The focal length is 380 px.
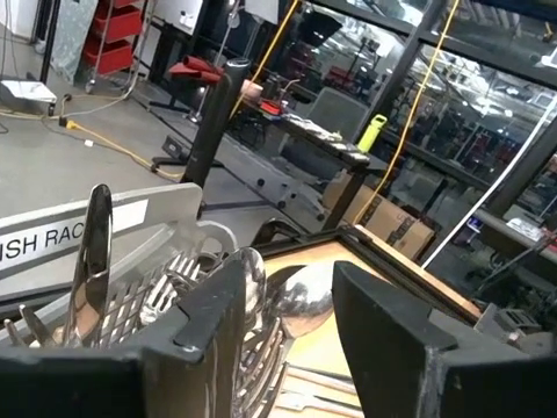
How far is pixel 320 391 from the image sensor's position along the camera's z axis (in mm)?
396

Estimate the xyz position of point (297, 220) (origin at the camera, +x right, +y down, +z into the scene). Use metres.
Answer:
(0.152, 0.095, 3.223)

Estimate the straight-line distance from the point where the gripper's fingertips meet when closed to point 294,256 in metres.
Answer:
0.537

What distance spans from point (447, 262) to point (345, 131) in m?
1.564

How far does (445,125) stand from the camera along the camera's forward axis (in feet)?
11.471

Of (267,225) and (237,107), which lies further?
(237,107)

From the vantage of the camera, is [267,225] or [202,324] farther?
[267,225]

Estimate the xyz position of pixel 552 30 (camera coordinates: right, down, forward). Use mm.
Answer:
(2082, -1360, 3061)

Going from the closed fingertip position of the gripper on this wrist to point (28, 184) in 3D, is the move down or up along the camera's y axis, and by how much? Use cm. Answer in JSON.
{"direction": "up", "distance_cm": 15.5}

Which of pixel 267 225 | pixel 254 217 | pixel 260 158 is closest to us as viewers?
pixel 267 225

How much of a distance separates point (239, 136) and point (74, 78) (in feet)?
5.595

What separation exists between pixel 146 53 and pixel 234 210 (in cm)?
253.1

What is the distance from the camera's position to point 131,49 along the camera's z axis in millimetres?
3616

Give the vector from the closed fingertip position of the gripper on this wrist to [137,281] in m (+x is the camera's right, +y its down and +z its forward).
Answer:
(-0.074, 0.017, 0.079)

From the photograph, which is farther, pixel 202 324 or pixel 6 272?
pixel 6 272

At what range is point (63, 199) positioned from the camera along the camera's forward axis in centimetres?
193.3

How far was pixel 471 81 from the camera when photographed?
3362mm

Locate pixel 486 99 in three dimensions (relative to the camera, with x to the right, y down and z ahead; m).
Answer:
(1.758, -0.931, 3.350)

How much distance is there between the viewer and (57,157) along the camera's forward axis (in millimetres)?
2276

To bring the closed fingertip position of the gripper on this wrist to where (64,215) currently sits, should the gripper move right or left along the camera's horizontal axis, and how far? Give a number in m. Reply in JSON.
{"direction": "left", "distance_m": 0.074}

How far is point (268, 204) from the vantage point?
3.232 m

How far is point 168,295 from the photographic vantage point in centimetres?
19.7

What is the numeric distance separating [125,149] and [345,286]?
303.7 cm

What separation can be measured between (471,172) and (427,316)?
3.821 metres

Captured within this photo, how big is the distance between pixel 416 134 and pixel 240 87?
79.85 inches

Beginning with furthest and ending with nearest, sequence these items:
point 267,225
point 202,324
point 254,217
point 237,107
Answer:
point 254,217 → point 237,107 → point 267,225 → point 202,324

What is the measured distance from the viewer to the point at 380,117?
8.267ft
